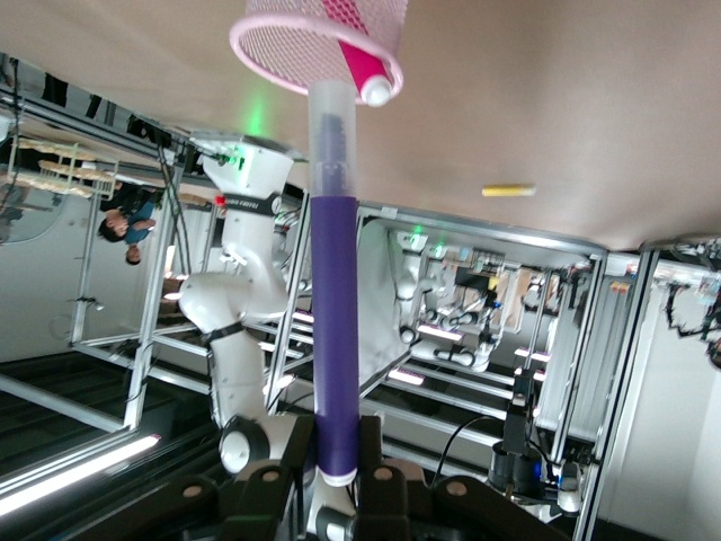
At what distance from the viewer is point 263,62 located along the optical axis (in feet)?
0.796

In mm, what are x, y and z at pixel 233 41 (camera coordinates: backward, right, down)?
(-210, -63, -113)

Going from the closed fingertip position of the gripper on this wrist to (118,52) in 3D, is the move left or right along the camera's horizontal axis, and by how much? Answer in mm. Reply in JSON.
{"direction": "left", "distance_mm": 291}

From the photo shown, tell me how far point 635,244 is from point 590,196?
63.1cm

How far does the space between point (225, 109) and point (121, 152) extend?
44.42 inches

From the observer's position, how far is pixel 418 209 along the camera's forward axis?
1516 millimetres

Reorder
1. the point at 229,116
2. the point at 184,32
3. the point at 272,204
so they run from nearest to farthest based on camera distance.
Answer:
the point at 184,32 < the point at 229,116 < the point at 272,204

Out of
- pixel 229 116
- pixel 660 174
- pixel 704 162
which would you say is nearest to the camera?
pixel 704 162

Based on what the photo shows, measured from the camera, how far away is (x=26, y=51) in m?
0.598

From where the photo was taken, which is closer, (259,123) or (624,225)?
(259,123)

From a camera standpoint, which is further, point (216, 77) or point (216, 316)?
point (216, 316)

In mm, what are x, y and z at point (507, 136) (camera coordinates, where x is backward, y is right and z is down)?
(-563, 186, -179)

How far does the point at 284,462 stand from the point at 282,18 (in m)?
0.171

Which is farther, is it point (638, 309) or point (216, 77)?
point (638, 309)

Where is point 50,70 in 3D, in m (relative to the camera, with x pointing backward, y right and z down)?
(-0.675, -0.489, -0.319)

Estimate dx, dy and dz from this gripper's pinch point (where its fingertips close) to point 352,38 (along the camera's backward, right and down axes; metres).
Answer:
(-0.021, 0.005, -0.163)

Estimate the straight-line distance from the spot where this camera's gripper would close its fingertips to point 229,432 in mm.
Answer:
745

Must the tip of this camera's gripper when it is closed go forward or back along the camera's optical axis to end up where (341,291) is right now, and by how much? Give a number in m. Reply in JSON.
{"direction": "back", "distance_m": 0.025}

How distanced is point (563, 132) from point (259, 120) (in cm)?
46.6

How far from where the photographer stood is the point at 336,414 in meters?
0.141

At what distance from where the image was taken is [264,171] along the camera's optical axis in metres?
0.918

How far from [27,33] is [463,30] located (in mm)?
534

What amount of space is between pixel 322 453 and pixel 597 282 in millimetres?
1991

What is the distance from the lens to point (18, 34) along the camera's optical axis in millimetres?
540

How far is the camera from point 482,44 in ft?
1.145

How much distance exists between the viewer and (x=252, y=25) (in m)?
0.189

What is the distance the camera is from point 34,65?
0.661 meters
